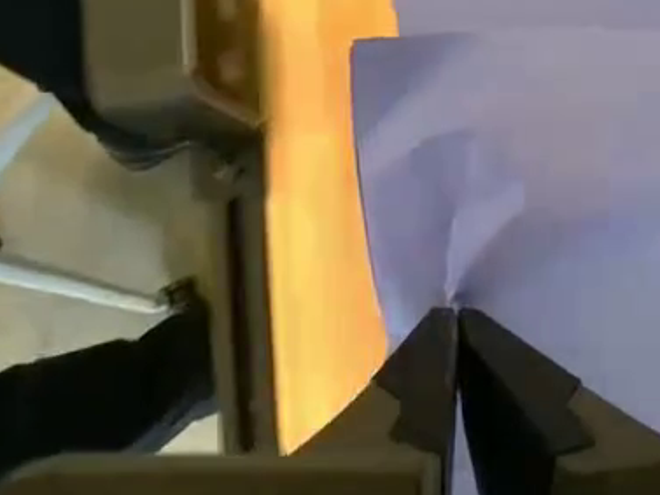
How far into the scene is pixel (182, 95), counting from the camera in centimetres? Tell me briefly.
13.3 cm or so.

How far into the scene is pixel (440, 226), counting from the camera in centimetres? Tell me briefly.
14.3 cm or so.

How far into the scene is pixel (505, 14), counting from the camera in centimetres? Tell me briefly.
16.3 cm or so.

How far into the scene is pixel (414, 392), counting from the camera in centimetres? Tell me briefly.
6.8 cm or so.

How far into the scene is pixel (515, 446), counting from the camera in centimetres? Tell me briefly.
6.7 cm or so.

